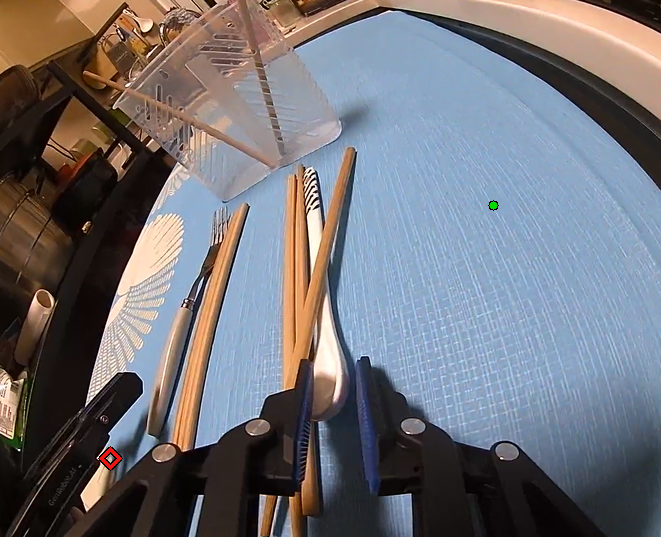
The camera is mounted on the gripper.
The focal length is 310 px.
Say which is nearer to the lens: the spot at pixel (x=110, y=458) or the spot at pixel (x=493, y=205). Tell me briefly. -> The spot at pixel (x=493, y=205) sits closer.
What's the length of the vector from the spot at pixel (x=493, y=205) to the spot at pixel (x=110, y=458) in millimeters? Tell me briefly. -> Around 336 mm, point to point.
